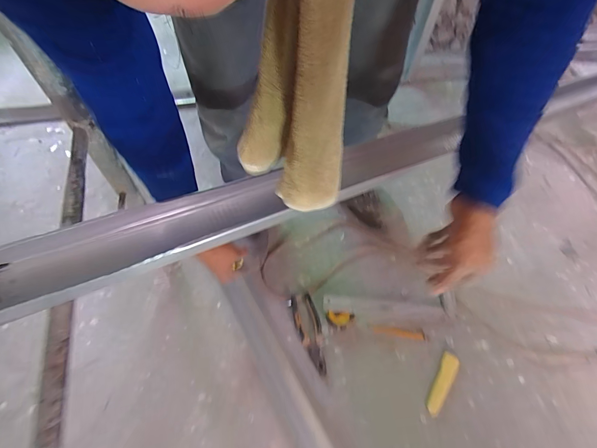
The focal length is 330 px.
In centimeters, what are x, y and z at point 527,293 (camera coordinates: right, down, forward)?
(60.2, 18.1, 86.5)

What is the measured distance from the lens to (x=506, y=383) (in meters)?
0.76

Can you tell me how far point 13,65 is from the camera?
1.60 meters

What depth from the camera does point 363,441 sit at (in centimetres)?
69.6

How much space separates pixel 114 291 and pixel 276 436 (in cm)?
53.3

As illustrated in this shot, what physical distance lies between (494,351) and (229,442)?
0.64 metres

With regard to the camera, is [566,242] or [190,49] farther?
[566,242]

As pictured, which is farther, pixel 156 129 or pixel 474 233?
pixel 156 129

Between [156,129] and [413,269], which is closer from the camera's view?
[156,129]

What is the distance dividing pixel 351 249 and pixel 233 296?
370mm

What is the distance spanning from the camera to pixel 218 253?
1.949 ft

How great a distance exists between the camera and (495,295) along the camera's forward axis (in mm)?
867

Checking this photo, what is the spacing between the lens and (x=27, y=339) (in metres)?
0.81

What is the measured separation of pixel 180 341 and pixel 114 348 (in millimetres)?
159

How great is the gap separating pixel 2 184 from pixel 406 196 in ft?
4.30

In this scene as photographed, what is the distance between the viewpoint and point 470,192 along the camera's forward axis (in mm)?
391

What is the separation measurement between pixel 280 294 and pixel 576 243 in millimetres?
848

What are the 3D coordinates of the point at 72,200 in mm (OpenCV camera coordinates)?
(-308, -32, 448)

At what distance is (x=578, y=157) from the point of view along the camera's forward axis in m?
1.08

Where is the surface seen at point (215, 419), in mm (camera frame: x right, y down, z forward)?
(-179, 422, 711)

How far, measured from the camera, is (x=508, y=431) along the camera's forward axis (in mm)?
713

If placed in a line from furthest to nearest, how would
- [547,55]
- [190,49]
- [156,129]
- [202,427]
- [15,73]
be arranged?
[15,73], [202,427], [190,49], [156,129], [547,55]

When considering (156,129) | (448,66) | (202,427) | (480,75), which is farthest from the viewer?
(448,66)
